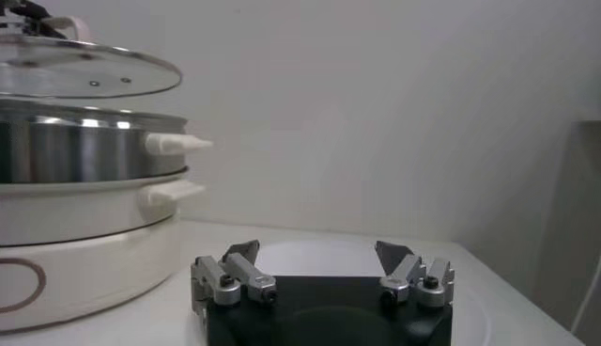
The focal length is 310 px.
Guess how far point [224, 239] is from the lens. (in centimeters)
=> 60 cm
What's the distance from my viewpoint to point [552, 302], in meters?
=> 0.67 m
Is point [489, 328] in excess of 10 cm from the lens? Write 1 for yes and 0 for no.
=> 1
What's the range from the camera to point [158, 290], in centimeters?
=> 39 cm
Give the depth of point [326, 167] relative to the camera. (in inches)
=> 26 in
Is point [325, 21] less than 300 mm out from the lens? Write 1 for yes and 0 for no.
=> 0
